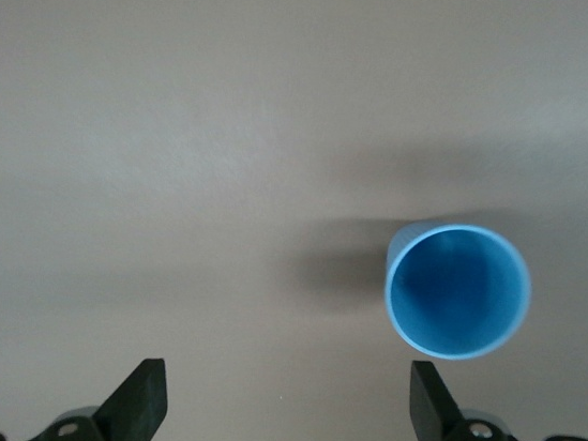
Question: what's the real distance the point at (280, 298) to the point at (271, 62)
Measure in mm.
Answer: About 192 mm apart.

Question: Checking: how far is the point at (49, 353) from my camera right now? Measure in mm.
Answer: Maybe 379 mm.

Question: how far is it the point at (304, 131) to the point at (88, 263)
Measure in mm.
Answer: That's roughly 217 mm.

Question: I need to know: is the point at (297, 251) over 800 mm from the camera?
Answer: No

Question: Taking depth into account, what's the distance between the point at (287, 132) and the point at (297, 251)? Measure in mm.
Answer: Straight line: 97 mm.

